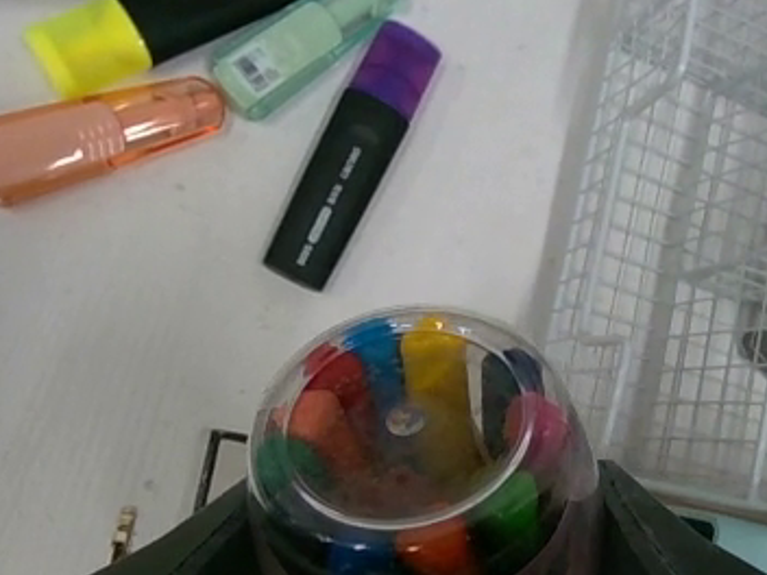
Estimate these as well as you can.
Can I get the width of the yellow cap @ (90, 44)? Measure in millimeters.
Around 32 mm.

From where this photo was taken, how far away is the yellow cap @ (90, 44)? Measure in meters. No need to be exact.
Around 0.28 m.

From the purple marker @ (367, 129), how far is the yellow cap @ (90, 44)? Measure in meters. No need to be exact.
Around 0.10 m.

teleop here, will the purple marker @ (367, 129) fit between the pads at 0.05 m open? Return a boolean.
True

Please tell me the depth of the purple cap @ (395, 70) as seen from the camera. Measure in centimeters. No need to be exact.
Around 32 cm.

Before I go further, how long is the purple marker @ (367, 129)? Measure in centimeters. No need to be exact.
Around 10 cm.

